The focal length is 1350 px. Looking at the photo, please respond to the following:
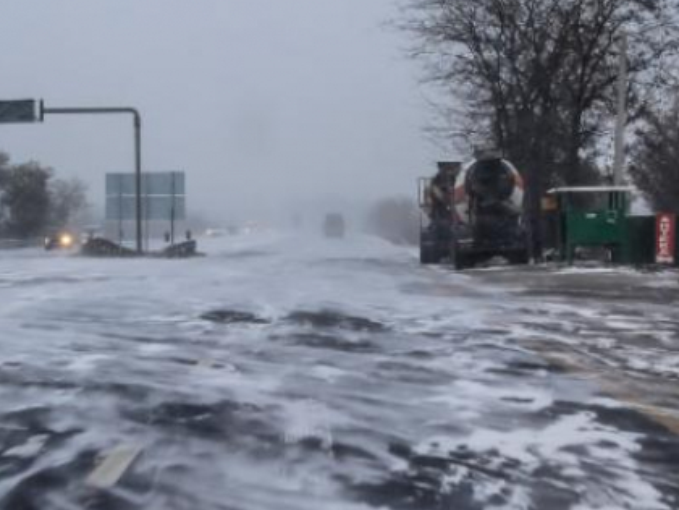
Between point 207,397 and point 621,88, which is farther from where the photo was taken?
point 621,88

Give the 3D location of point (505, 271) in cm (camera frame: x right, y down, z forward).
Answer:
(442, 45, 3668)

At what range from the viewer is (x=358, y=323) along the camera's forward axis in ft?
54.4

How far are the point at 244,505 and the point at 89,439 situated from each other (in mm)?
1993

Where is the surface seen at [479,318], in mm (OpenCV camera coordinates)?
(1863, 848, 18225)

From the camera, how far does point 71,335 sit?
14487 millimetres

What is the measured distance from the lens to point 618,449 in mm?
7779

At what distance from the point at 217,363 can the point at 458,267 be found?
27.5 meters

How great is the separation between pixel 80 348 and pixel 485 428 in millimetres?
5852

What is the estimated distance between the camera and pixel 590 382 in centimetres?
1102

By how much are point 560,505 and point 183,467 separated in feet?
6.43

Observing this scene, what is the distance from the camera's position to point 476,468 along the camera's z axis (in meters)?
6.99

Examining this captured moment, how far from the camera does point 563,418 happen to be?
891cm

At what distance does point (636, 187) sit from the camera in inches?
2387

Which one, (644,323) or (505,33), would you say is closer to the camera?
(644,323)

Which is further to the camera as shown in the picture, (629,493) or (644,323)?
(644,323)

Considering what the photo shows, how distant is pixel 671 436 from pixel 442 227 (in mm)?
38300

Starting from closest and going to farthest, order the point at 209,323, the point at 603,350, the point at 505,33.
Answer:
the point at 603,350 < the point at 209,323 < the point at 505,33

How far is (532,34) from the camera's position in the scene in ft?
168

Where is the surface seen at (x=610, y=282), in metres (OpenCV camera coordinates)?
(5.78, 0.61, 29.48)

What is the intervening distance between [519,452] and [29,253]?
5951 centimetres

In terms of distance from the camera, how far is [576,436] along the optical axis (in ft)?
26.8

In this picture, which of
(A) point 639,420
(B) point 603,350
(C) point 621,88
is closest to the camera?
(A) point 639,420
